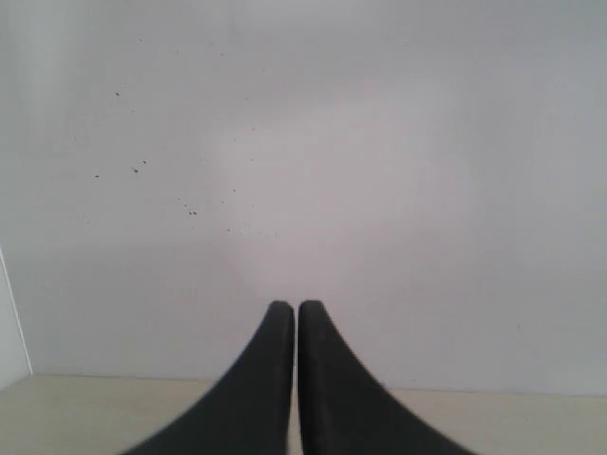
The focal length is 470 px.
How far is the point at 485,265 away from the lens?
0.541 metres

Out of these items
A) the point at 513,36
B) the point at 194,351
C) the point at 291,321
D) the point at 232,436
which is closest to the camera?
the point at 232,436

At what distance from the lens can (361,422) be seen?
0.067 meters

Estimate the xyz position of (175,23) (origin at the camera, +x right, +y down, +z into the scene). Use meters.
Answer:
(-0.147, -0.216, 0.548)

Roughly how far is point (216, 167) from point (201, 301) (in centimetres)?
18.9

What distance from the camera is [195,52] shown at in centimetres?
55.1

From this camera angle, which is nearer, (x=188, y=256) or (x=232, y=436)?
(x=232, y=436)

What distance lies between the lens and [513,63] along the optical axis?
1.584ft

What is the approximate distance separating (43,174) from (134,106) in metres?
0.172

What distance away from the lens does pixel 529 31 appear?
1.550 ft

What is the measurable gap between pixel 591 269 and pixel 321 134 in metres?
0.330

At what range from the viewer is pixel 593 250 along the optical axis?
505 millimetres

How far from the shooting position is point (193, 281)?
0.630 meters

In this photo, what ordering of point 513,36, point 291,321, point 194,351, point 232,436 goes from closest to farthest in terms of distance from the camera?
point 232,436, point 291,321, point 513,36, point 194,351

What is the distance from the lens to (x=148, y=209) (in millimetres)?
618

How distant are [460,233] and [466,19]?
23.0 centimetres

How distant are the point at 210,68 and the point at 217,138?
8.2 centimetres

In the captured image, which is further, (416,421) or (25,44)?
(25,44)

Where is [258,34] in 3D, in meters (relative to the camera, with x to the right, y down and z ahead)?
(-0.049, -0.197, 0.530)

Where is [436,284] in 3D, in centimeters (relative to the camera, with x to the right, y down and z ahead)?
(16.1, 9.1, 56.2)

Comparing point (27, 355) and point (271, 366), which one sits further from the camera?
point (27, 355)

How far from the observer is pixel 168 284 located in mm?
640

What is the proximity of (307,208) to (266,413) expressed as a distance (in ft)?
1.654
